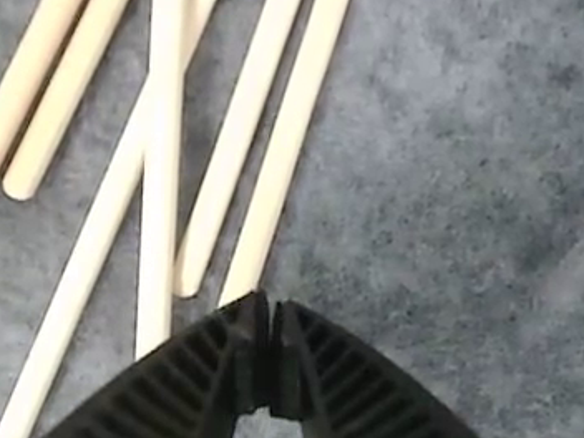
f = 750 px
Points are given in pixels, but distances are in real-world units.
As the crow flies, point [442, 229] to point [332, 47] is 4.0 centimeters.
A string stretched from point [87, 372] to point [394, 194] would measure 6.6 centimeters.
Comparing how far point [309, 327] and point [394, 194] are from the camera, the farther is point [394, 194].
